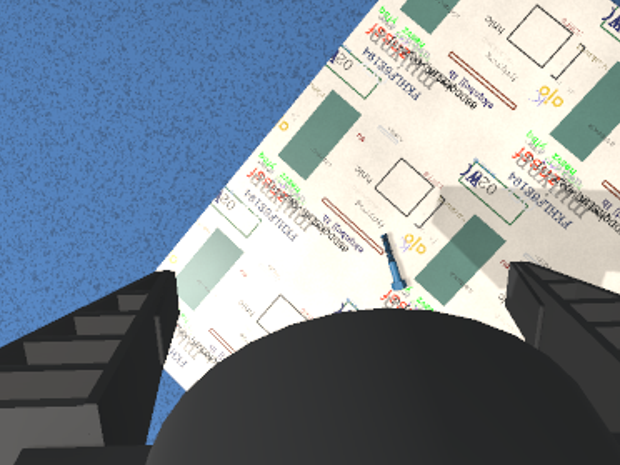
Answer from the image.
Where along the depth axis is the bolt at x=392, y=265, counting from the camera?

23.4 cm

Where along the depth axis is pixel x=115, y=267, counting from the camera?

28.1 cm

Where along the depth axis is the book at x=475, y=160, counting from the camera?

22.9 cm

Where along the depth axis is pixel x=460, y=240, counting from the camera?

23.2 cm

Where along the depth axis is pixel x=527, y=180, counting from the camera?

22.6 cm

Where along the depth axis is pixel x=455, y=262, counting from the camera?

23.3 cm

the depth at pixel x=444, y=4?

22.9 cm

